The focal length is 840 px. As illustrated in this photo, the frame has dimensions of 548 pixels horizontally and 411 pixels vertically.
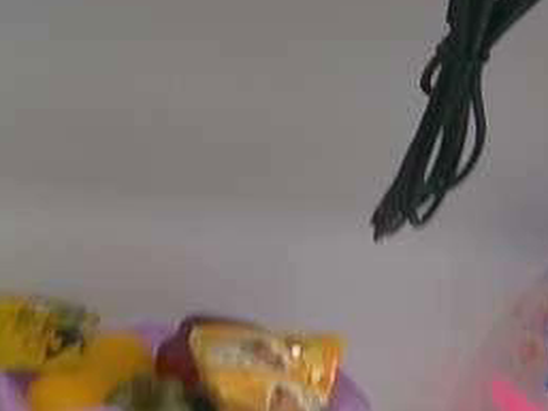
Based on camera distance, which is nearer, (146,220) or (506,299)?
(146,220)

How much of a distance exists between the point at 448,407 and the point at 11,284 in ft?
1.095

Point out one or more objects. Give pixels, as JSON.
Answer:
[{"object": "hanging black cable", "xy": [474, 7]}]

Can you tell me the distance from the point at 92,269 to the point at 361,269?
188 mm

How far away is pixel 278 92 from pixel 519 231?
0.687 feet

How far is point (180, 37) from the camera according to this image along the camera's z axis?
0.539 meters

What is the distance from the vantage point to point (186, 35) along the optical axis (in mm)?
540

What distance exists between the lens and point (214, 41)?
54.6 cm

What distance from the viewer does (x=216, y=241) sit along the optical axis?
22.02 inches

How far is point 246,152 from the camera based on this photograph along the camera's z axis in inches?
22.04

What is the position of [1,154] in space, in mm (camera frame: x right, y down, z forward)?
(-169, -32, 510)

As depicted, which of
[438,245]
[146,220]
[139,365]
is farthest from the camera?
[438,245]

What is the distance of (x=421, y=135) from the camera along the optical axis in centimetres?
34.1

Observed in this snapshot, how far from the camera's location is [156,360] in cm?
48.7

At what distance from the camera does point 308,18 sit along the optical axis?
1.851 ft

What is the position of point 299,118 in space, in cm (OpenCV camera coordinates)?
(1.5, -5.6, 56.9)

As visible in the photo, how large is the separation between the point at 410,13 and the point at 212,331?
0.268m

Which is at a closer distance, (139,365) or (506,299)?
(139,365)
